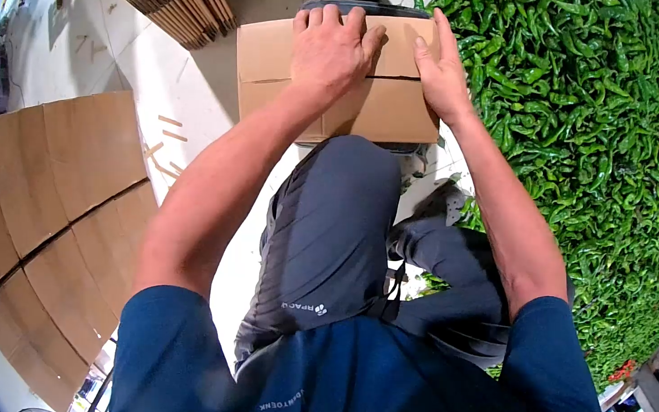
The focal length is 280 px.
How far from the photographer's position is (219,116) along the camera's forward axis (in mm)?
677

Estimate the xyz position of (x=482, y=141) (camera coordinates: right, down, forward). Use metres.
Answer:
(0.189, -0.079, 0.298)

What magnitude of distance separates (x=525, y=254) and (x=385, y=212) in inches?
7.40

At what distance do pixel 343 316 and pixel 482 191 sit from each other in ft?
0.820

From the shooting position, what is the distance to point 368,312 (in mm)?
404

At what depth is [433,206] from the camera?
680 mm

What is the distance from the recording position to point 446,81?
298 millimetres

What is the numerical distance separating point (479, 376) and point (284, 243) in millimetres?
278

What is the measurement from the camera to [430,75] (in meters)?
0.301

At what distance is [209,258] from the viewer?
21.9 cm

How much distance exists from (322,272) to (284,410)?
18.9 cm

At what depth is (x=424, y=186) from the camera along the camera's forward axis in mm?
717

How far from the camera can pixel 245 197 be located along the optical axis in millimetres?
255

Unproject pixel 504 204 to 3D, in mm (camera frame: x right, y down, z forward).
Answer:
(212, 2, 289)

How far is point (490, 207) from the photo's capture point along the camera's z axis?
12.14 inches

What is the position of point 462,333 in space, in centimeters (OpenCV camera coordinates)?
(20.6, 21.0, 37.1)

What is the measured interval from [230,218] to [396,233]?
53.9 cm
